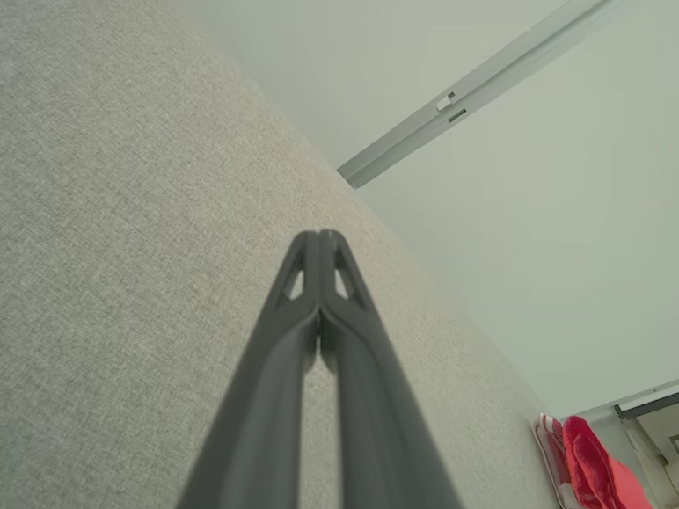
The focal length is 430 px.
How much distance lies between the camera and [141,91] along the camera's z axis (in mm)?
268

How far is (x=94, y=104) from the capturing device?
22.9 cm

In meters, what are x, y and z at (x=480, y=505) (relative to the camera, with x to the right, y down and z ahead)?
(0.114, 0.204, 0.368)

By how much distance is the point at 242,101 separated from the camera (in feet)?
1.24

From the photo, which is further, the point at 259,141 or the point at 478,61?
the point at 478,61

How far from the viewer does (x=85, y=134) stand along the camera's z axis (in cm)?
21.6

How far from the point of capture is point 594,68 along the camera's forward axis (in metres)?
0.73

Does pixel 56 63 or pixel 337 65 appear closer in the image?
pixel 56 63

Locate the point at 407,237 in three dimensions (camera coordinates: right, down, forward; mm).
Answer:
(151, -39, 965)

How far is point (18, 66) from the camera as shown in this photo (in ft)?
0.66

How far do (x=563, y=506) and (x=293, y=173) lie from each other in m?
0.48

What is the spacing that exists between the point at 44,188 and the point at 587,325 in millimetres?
1200

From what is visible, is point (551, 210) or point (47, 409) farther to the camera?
point (551, 210)

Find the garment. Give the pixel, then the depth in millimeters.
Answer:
(600,482), 506 millimeters

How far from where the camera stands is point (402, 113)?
2.557ft

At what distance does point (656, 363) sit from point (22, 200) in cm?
141.2

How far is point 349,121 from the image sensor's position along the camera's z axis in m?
0.79

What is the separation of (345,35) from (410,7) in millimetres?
112
